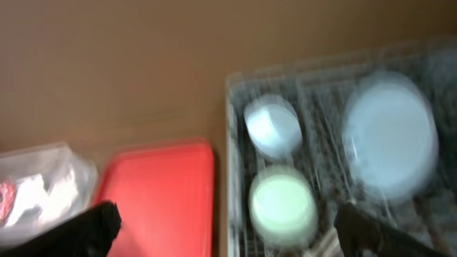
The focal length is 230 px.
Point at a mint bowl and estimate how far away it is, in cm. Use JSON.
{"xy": [283, 203], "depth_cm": 37.3}
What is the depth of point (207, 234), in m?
0.458
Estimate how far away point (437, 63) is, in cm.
49.0
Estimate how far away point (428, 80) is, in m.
0.505
